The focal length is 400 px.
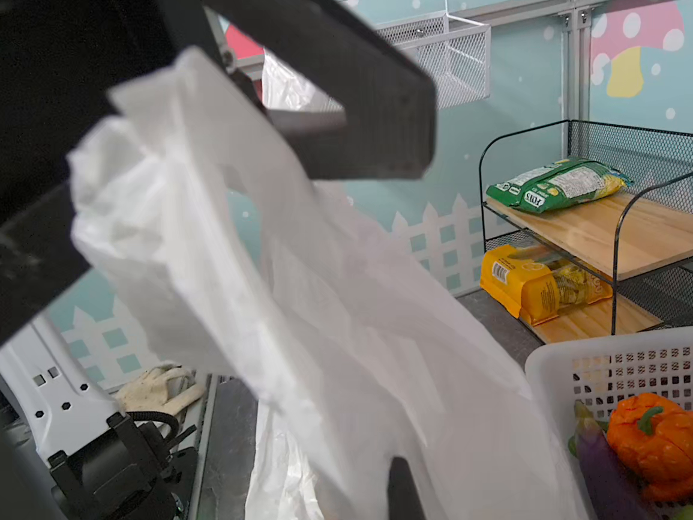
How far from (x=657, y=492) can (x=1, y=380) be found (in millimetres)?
575

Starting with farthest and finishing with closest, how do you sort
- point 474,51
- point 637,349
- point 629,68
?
point 629,68 > point 474,51 > point 637,349

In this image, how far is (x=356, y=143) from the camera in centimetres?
7.3

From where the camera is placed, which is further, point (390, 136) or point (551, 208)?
point (551, 208)

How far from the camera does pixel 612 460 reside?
0.335m

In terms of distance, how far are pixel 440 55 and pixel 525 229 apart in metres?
0.238

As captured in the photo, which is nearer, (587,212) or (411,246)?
(587,212)

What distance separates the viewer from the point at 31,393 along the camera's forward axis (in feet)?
1.204

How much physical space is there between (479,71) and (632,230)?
263 mm

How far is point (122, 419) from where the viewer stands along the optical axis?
0.396 m

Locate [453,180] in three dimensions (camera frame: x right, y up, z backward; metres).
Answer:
(0.198, 0.137, -0.723)

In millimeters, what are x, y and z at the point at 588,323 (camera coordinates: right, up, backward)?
(349, -86, -546)

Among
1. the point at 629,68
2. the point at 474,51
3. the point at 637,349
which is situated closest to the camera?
the point at 637,349

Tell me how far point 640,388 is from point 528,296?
7.45 inches

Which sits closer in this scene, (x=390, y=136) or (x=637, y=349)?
(x=390, y=136)

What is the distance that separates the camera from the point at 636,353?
1.238 feet

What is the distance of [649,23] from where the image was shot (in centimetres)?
54.2

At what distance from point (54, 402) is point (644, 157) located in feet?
2.651

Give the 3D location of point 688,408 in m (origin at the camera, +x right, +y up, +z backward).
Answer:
(0.349, -0.141, -0.378)

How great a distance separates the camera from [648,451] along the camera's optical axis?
0.318 m

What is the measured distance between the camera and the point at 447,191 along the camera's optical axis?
0.728m

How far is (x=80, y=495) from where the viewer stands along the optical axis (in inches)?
14.51

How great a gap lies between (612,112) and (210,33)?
2.497 feet
